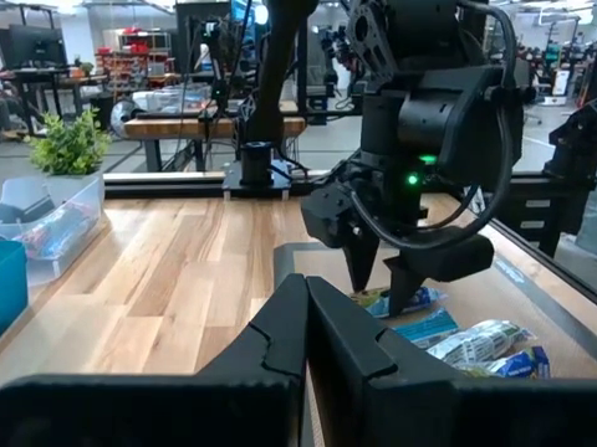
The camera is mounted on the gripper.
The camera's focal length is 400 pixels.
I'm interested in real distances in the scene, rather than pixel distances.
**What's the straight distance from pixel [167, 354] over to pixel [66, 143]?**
The estimated distance from pixel [66, 143] to pixel [167, 354] is 416 mm.

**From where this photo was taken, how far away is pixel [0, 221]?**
Relative to the camera, pixel [0, 221] sits at a depth of 524 mm.

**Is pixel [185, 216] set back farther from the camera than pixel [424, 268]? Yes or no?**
Yes.

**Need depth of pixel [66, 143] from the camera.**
Pixel [66, 143] sits 595 mm from the camera.

